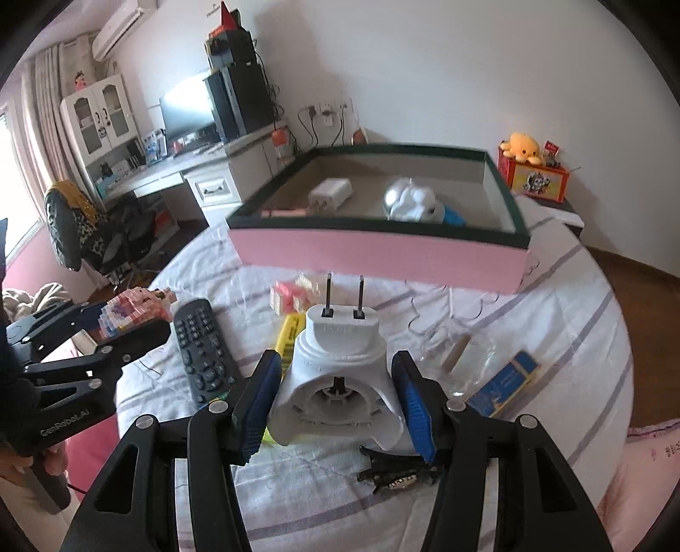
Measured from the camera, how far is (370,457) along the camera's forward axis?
0.403 feet

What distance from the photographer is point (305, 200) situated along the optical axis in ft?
1.134

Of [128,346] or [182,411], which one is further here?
[182,411]

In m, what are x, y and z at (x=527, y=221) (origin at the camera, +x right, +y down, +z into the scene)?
(0.235, -0.085, 0.248)

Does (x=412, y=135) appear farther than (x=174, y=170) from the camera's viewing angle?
Yes

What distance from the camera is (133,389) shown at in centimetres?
17.7

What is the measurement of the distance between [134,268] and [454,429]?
2155mm

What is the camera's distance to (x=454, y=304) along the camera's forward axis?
0.629 ft

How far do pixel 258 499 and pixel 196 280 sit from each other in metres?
0.238

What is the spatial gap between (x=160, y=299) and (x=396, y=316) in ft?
0.564

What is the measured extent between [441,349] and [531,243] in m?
0.174

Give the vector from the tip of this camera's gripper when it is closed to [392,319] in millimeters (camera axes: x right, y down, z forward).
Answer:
(43, -15, 64)

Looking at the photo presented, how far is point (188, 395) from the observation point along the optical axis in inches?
6.64

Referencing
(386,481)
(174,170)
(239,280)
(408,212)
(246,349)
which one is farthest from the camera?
(174,170)

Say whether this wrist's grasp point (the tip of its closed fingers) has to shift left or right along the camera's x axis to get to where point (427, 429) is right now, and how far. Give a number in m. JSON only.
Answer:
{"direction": "right", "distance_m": 0.027}

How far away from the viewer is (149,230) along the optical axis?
1.423m

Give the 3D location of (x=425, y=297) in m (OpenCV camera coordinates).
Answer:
(0.073, 0.005, 0.203)

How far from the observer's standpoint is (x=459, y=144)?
1.013 metres

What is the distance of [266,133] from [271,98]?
0.289 metres

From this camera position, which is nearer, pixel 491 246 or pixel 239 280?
pixel 491 246

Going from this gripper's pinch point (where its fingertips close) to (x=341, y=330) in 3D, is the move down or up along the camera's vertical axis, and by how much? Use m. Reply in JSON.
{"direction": "up", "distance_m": 0.023}

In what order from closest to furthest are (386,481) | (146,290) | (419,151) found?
1. (386,481)
2. (146,290)
3. (419,151)

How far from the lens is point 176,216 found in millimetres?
2084

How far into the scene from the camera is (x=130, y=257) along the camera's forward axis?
1327 millimetres

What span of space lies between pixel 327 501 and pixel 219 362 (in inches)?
4.82

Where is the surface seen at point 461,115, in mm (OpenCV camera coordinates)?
(588, -815, 906)

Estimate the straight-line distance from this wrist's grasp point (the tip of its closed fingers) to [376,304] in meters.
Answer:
0.088
